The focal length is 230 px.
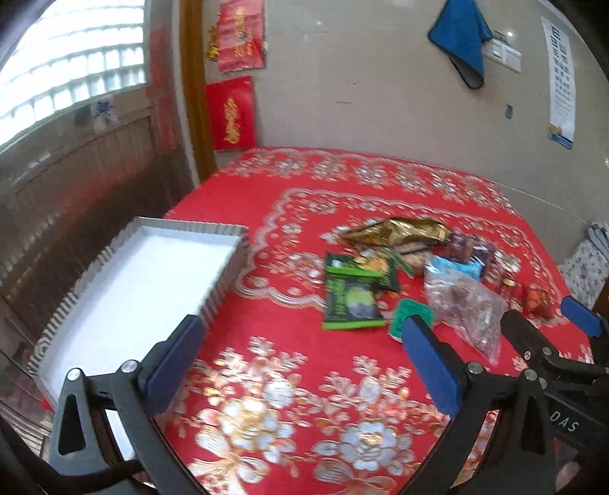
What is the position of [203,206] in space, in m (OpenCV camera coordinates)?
(-0.193, -0.089, 0.428)

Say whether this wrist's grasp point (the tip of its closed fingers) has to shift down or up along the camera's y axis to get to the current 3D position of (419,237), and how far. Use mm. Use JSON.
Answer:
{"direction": "up", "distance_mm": 55}

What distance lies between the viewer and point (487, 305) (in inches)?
7.92

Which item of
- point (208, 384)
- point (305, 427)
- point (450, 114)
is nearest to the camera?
point (305, 427)

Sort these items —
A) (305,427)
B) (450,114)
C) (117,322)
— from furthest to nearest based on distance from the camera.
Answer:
(450,114), (117,322), (305,427)

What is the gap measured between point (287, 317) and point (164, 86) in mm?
744

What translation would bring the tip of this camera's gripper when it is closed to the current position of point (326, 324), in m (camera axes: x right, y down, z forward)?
(0.025, 0.040, 0.100)

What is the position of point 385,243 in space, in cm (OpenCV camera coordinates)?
(12.2, -1.2, 32.5)

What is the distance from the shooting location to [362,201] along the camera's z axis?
43.1cm

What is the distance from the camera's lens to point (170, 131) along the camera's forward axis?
58.9cm

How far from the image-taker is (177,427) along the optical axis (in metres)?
0.14

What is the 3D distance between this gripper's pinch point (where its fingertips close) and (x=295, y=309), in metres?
0.12

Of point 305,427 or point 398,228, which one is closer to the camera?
point 305,427

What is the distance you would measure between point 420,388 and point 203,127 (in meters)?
0.88

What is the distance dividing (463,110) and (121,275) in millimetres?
929

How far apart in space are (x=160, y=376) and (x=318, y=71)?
2.472 feet

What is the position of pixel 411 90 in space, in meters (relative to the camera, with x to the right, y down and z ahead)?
(0.321, -0.474, 0.511)

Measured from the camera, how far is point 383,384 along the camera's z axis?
18.2 centimetres

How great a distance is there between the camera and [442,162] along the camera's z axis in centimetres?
62.1

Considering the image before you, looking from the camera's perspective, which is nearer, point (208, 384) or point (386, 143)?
point (208, 384)

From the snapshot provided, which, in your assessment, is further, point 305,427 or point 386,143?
point 386,143

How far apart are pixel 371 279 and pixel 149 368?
0.23 metres

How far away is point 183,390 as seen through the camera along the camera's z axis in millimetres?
173

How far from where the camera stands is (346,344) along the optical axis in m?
0.22

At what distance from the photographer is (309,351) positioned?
212 mm

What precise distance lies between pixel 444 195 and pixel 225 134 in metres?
0.71

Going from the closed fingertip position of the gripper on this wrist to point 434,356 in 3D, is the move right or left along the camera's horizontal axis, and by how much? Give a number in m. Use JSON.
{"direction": "right", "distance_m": 0.052}
